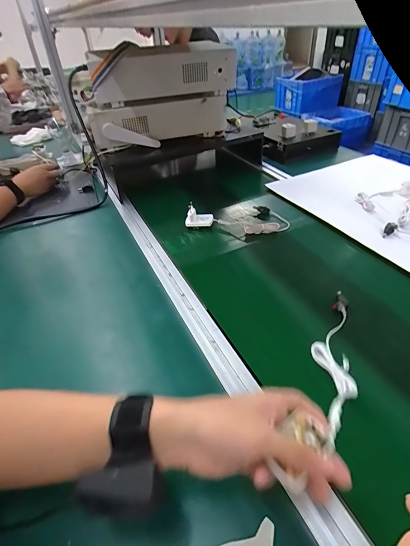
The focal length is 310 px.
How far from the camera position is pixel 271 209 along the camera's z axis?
76.2 cm

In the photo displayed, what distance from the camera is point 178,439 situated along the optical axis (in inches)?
9.91

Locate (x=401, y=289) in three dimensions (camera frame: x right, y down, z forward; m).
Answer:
(0.356, 0.030, 0.560)

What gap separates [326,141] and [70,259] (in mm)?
892

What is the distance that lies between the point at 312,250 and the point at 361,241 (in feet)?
0.37

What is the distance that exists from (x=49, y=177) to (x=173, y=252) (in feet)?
1.63

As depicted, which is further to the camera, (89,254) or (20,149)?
(20,149)

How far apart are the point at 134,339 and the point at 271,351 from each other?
28.3 centimetres

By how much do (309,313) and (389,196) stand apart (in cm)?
41.3

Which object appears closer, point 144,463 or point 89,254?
point 144,463

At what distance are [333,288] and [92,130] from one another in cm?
69.4

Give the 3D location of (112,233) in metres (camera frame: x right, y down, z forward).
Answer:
(-0.208, -0.088, 0.696)

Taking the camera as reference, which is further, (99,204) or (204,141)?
(204,141)

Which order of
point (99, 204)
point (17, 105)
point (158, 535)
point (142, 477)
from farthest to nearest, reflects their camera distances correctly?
point (17, 105) → point (99, 204) → point (158, 535) → point (142, 477)

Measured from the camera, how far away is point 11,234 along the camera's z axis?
2.398 feet

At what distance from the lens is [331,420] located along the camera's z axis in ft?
0.95

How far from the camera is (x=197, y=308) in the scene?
50.8cm

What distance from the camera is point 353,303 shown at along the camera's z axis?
1.898 feet

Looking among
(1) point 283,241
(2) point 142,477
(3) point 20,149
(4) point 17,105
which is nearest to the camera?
(2) point 142,477

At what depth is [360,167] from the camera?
2.919 ft

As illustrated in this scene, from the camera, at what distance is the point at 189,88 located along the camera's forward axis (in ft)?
2.72

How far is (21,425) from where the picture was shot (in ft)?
0.91

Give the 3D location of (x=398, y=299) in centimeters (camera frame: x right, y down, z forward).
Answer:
(35.0, 4.9, 56.1)
